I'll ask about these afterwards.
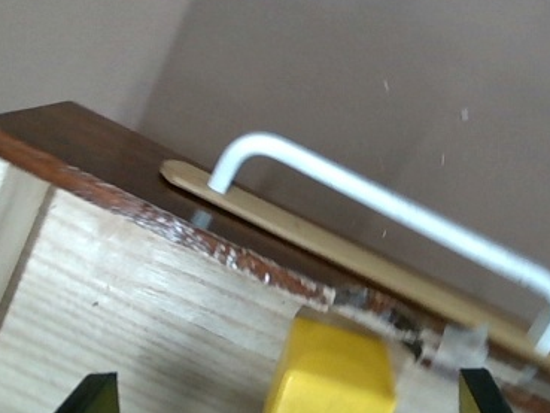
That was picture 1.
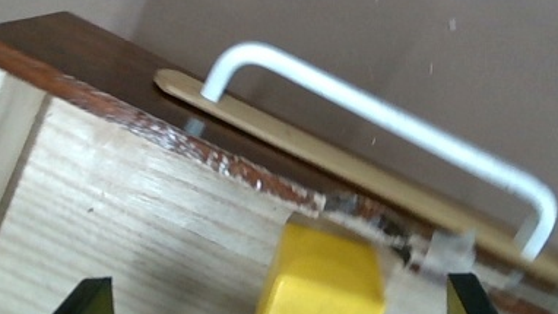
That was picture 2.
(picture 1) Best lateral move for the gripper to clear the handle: left.
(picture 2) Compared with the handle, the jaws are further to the left in the image.
